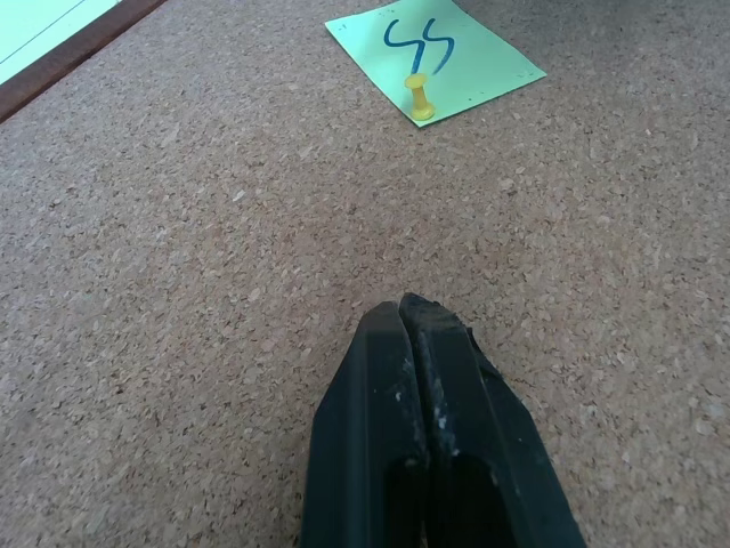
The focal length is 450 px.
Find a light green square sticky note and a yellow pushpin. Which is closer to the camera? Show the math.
Light green square sticky note: pixel (402, 39), depth ≈ 17.1 cm
Yellow pushpin: pixel (424, 109), depth ≈ 14.1 cm
Comparison: 14.1 < 17.1
Closer: yellow pushpin
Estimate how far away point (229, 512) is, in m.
0.09
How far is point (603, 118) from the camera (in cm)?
13.7
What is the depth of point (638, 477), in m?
0.08
